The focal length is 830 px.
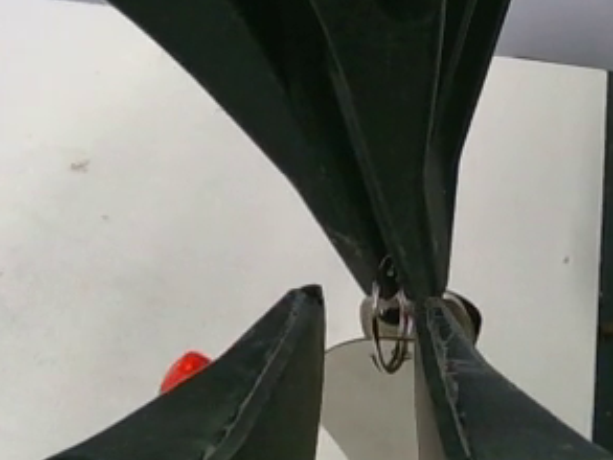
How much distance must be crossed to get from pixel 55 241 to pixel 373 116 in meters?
0.386

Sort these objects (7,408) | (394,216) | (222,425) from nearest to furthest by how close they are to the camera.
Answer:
(222,425) → (394,216) → (7,408)

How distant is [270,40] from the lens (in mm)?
117

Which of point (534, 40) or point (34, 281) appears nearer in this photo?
point (34, 281)

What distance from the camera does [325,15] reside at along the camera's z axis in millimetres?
106

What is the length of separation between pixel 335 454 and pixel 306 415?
257 millimetres

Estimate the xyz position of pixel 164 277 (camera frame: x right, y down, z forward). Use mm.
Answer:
(-75, 25, 454)

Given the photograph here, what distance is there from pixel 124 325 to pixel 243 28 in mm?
340

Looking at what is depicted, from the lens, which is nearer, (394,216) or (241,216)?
(394,216)

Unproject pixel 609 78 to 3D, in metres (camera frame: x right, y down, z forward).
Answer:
(0.217, -0.109, 0.568)

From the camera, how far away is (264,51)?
4.56 inches

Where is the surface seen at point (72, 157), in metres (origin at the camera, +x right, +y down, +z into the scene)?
(-0.145, -0.045, 0.529)

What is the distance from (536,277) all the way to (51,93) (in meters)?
0.350

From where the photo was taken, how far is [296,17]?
4.73 inches

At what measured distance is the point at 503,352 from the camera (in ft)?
1.330

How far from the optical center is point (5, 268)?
0.465 meters

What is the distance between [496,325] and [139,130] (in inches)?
10.51

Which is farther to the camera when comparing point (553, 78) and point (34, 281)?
point (553, 78)

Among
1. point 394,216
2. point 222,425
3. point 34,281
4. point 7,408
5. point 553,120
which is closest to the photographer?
point 222,425

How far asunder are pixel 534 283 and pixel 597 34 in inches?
10.85

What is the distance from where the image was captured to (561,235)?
1.509 ft

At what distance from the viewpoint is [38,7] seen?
661 mm

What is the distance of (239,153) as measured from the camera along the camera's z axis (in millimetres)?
523
